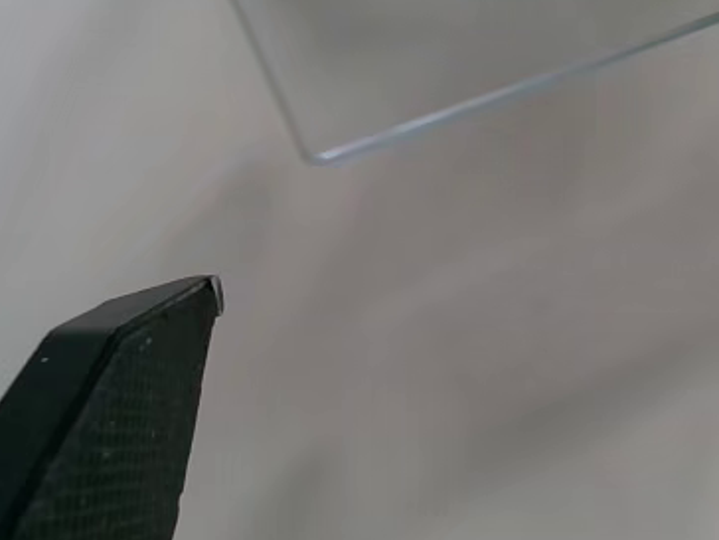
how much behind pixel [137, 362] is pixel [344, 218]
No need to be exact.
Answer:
5 cm
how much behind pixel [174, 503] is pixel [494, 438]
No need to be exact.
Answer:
3 cm
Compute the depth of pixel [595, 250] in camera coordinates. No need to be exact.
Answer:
13 cm
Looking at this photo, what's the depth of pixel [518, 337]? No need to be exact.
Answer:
13 cm
